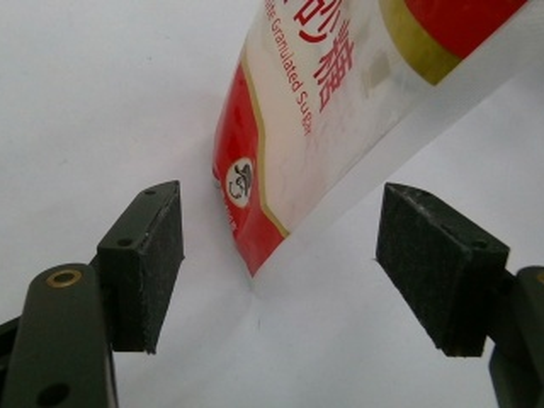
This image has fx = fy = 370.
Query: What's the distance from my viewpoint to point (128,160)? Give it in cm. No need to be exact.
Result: 20 cm from the camera.
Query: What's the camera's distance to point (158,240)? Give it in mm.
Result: 83 mm from the camera.
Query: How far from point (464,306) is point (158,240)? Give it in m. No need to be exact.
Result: Around 0.07 m.
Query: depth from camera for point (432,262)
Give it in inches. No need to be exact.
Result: Maybe 3 in.
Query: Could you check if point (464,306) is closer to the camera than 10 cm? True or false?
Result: true
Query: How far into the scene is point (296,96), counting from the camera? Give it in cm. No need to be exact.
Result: Depth: 13 cm.
